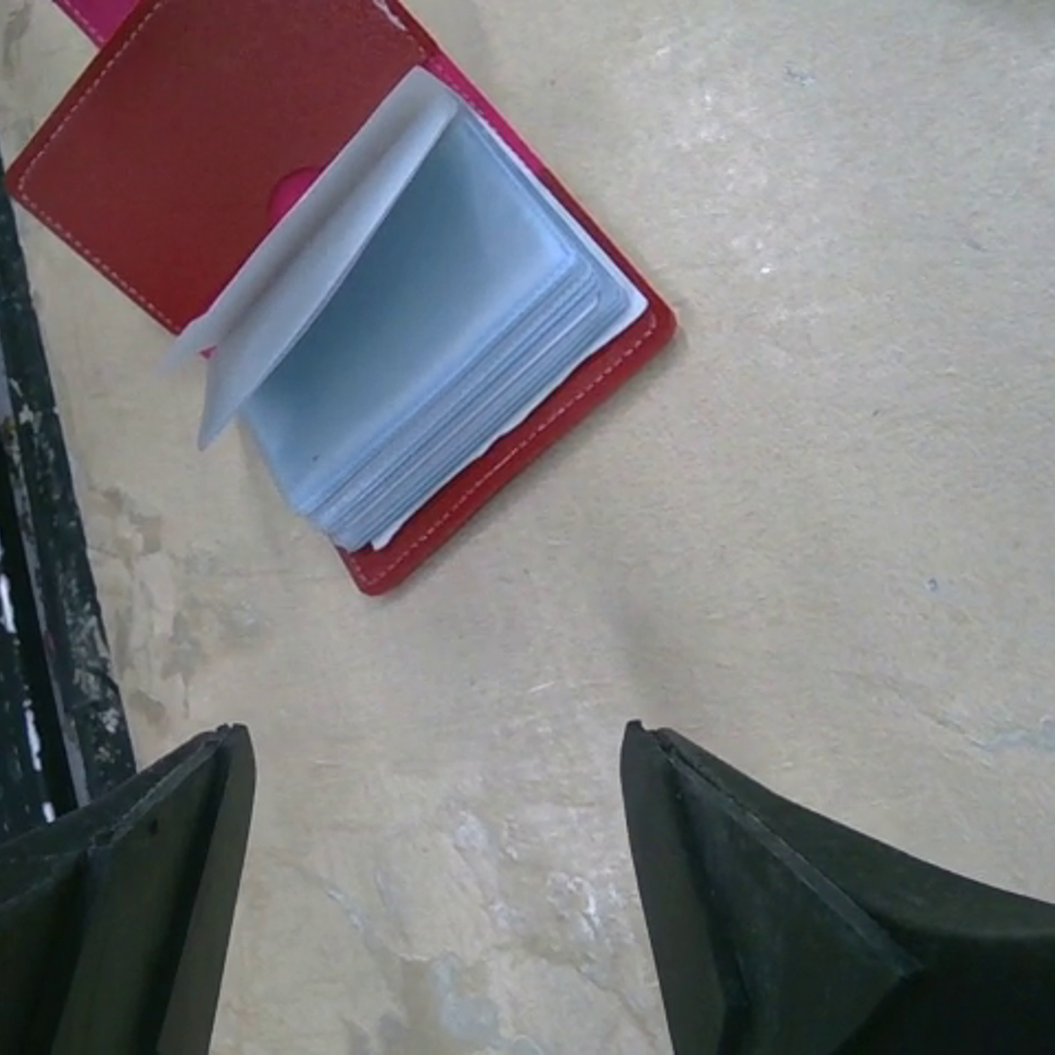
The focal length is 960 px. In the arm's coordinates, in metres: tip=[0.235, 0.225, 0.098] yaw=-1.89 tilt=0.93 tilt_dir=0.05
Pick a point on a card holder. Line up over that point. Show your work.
Card holder: at (229, 100)
Where the gripper would land: (600, 660)
Offset right in the picture ≈ -0.085 m
Offset up in the picture ≈ 0.138 m
Picture right, in the arm's axes = (cos(yaw), sin(yaw)) = (cos(-1.89), sin(-1.89)) = (-0.314, -0.949)
Picture up, in the arm's axes = (-sin(yaw), cos(yaw)) = (0.949, -0.314)
Move = offset right × picture right + offset up × picture up = -0.085 × (-0.314, -0.949) + 0.138 × (0.949, -0.314) = (0.158, 0.037) m
Goal = tip + move = (0.235, 0.225) + (0.158, 0.037) = (0.393, 0.262) m
Length of the move = √(0.158² + 0.037²) = 0.162 m
Lined up before moving (within 0.02 m)? 0.162 ≥ 0.02, so no
